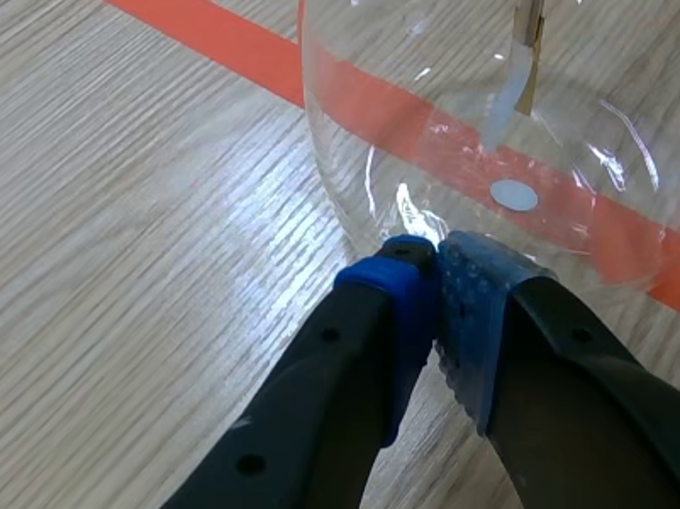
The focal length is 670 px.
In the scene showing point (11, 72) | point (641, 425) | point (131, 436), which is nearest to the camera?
point (641, 425)

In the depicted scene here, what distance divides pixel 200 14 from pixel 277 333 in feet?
0.412

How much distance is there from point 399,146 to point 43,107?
0.114 m

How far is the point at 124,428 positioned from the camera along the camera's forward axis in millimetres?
154

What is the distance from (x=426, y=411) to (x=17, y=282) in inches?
4.42

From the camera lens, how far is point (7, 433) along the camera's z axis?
0.158 meters

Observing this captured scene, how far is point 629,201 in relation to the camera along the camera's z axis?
0.620 feet

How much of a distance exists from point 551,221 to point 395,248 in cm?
7.1

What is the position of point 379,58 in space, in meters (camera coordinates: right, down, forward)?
(0.015, -0.073, 0.245)

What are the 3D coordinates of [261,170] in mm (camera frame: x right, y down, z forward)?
(-21, -23, 188)

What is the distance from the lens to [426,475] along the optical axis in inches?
5.44

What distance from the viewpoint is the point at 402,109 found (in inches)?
9.04

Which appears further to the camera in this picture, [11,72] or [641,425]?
[11,72]

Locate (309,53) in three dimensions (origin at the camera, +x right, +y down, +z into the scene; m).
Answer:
(-0.010, -0.068, 0.225)

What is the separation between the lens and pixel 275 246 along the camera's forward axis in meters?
0.174

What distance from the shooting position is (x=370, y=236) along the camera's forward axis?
0.189 meters

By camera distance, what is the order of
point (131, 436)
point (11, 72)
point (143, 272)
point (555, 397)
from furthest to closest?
point (11, 72)
point (143, 272)
point (131, 436)
point (555, 397)

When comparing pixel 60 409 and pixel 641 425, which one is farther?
pixel 60 409

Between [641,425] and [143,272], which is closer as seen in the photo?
[641,425]

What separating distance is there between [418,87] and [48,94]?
122mm

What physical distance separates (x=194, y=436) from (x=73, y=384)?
0.112ft

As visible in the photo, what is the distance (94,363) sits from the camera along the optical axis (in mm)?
164

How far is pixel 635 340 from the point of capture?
146 mm
